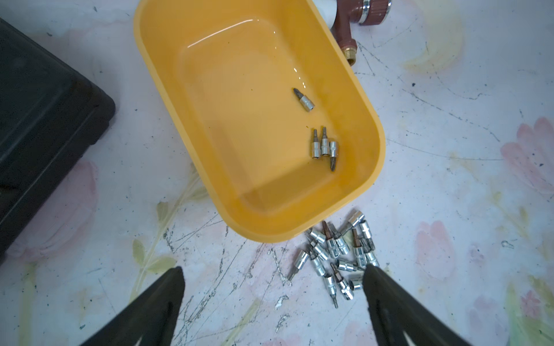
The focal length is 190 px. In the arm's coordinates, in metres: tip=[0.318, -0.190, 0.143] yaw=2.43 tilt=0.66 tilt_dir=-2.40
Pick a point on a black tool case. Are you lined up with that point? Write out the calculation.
Black tool case: at (56, 111)
Where the gripper would land if lowered vertically: (264, 238)
Gap right in the picture ≈ -0.174 m
Gap up in the picture ≈ 0.107 m
Picture right, in the arm's axes = (cos(yaw), sin(yaw)) = (cos(2.43), sin(2.43)) = (-0.757, 0.653)
Picture up, in the arm's axes = (-sin(yaw), cos(yaw)) = (-0.653, -0.757)
Move = gap right × picture right + gap up × picture up = -0.174 × (-0.757, 0.653) + 0.107 × (-0.653, -0.757) = (0.062, -0.195) m
Target = tip + move = (0.318, -0.190) + (0.062, -0.195) = (0.380, -0.385) m
Length of the move = √(0.062² + (-0.195)²) = 0.205 m
Lined up (within 0.02 m)? 0.205 ≥ 0.02, so no
